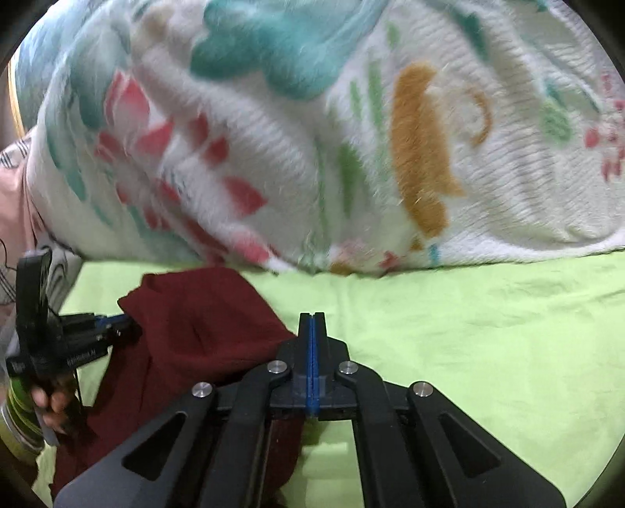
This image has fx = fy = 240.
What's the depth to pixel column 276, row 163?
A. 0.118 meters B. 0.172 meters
B. 0.172 meters
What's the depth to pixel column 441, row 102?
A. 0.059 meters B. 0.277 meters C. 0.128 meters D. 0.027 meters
C. 0.128 meters
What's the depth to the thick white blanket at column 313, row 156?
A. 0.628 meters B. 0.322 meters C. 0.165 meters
C. 0.165 meters
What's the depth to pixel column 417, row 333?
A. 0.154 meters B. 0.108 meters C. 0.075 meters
A. 0.154 meters
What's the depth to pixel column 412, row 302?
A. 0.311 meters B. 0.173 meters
B. 0.173 meters
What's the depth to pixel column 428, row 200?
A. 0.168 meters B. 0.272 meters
A. 0.168 meters
